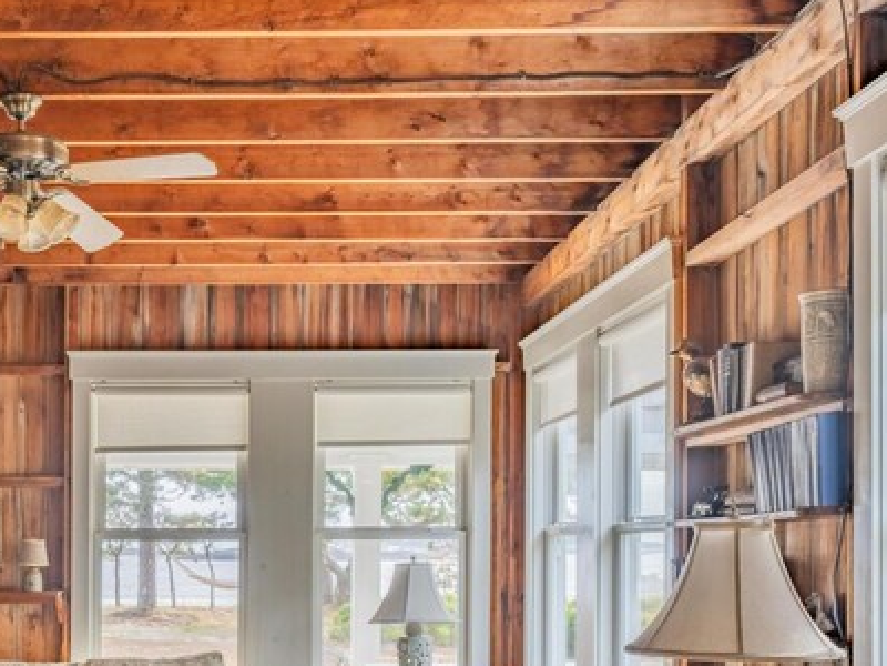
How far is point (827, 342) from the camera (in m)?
3.490
